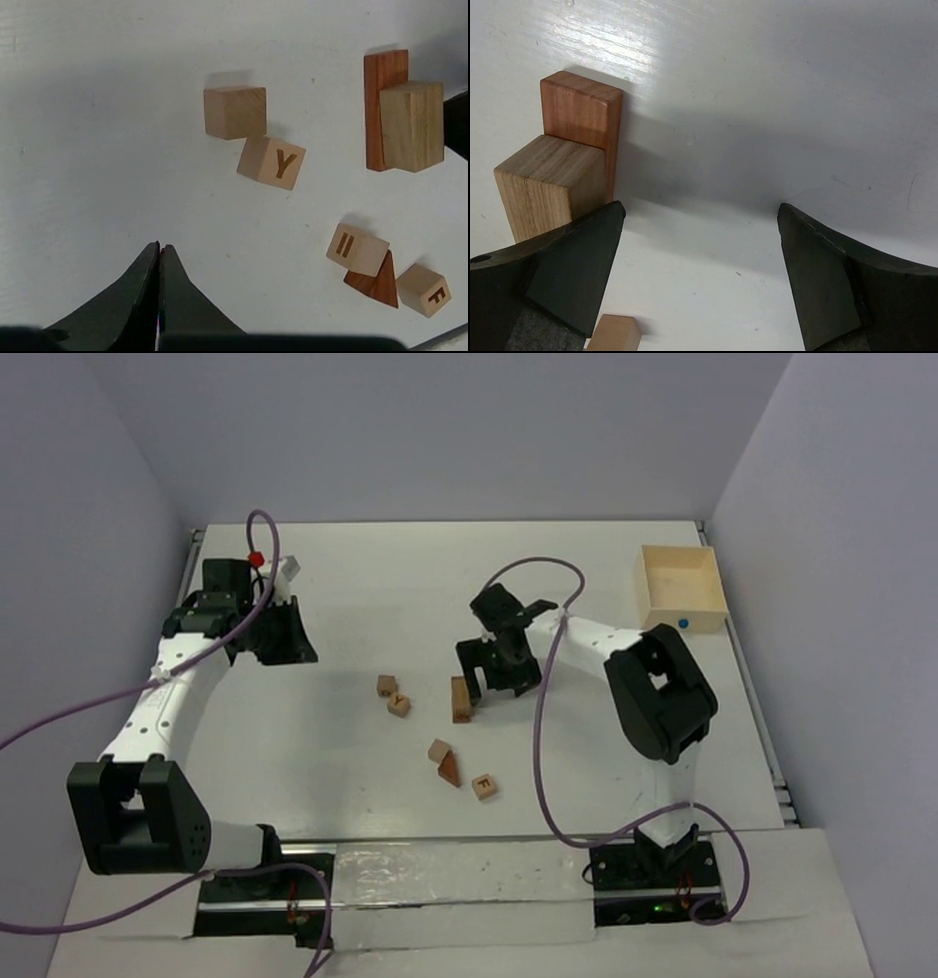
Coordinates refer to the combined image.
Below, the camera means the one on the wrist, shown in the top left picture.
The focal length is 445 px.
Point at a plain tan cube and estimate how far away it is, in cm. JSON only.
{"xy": [235, 113], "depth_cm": 27.3}
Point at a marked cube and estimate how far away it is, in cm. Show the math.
Pixel: (358, 248)
Endpoints: (332, 239), (382, 261)
Size in the image = sqrt((382 - 332)**2 + (261 - 239)**2) = 55 px
True size ~ 4.1 cm
Depth = focal length * true size / size in the image = 445 * 4.1 / 55 = 33.2 cm
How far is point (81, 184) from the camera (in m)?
0.279
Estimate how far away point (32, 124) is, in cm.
26.0
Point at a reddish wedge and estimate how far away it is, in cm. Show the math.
Pixel: (374, 282)
Endpoints: (349, 285), (394, 278)
Size in the image = sqrt((394 - 349)**2 + (285 - 278)**2) = 46 px
True size ~ 3.6 cm
Depth = focal length * true size / size in the image = 445 * 3.6 / 46 = 34.8 cm
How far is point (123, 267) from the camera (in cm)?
30.5
